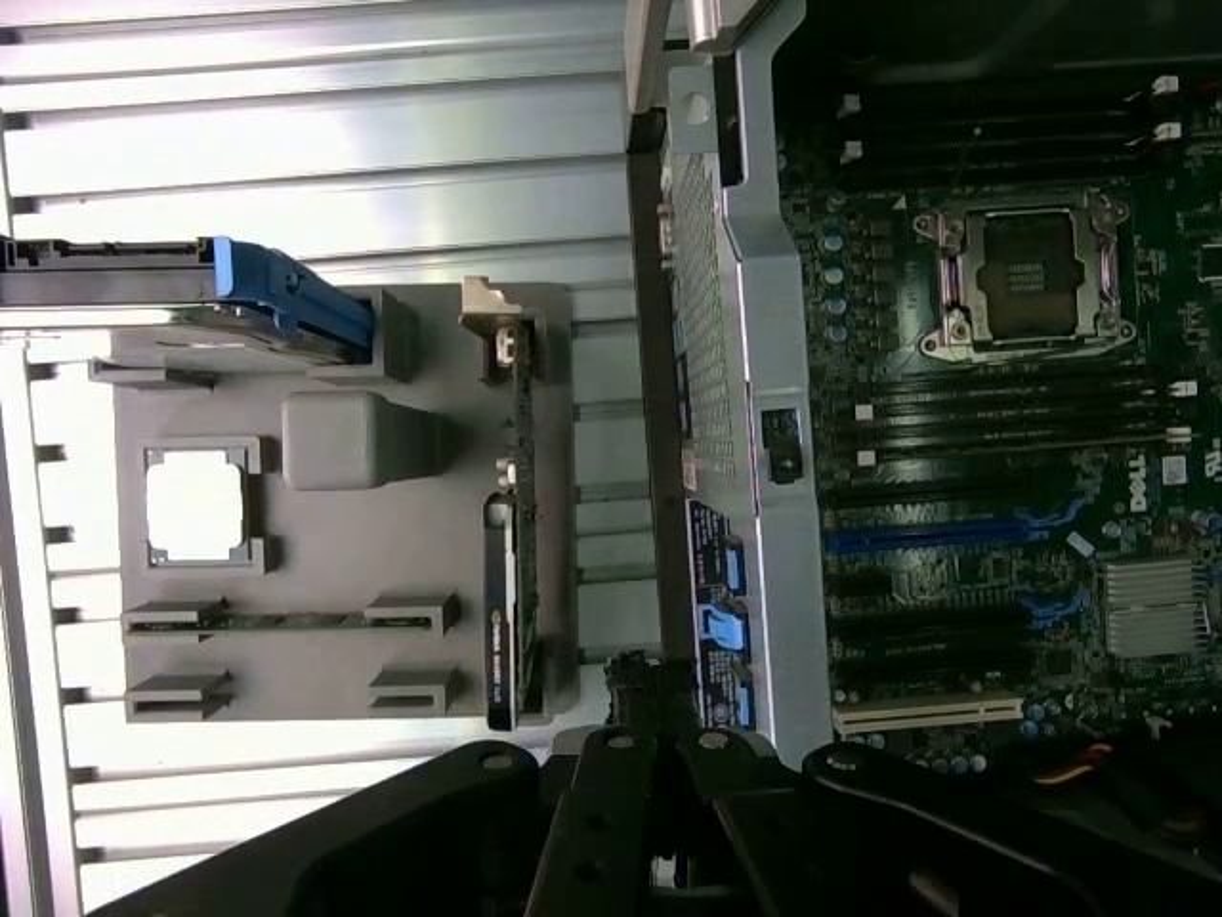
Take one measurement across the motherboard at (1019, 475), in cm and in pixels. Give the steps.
Actual size ≈ 30.1 cm
Endpoints: (997, 91), (1035, 742)
Size in the image = √((1035 - 997)² + (742 - 91)²) = 652 px
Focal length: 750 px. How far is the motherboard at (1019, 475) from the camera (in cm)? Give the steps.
Distance from the camera = focal length × actual size / size in the image = 750 × 30.1 / 652 = 34.6 cm
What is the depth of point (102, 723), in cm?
37.0
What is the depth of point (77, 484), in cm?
36.5
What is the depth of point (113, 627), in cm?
36.8
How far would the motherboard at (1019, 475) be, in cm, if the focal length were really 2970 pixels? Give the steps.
Distance from the camera = focal length × actual size / size in the image = 2970 × 30.1 / 652 = 137.1 cm
